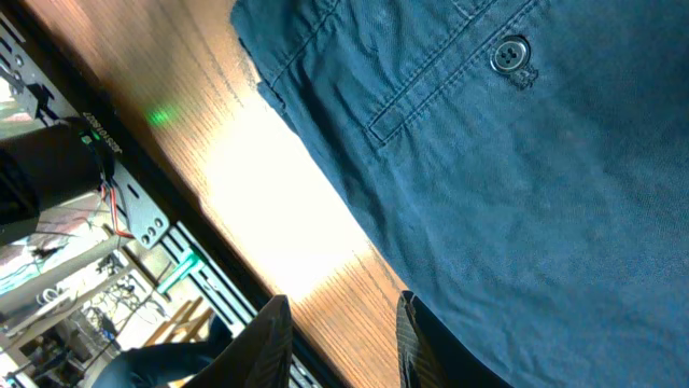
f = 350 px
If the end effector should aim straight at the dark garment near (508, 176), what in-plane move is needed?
8 centimeters to the right, 1 centimeter up.
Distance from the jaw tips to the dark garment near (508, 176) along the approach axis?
9 centimeters.
